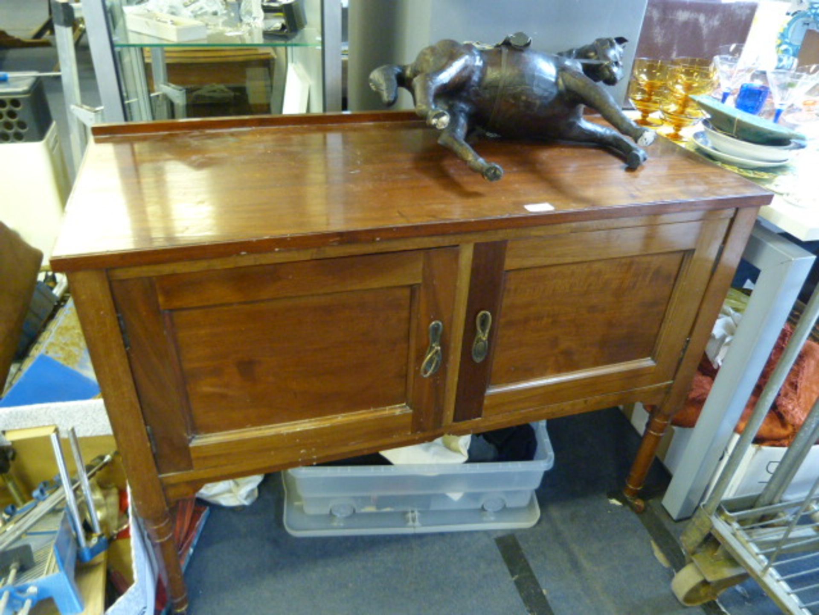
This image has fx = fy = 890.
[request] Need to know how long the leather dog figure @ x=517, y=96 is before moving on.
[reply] 0.5 m
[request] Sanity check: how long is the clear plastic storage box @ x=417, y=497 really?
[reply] 0.5 m
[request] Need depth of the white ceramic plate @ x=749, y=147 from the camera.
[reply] 1.6 m
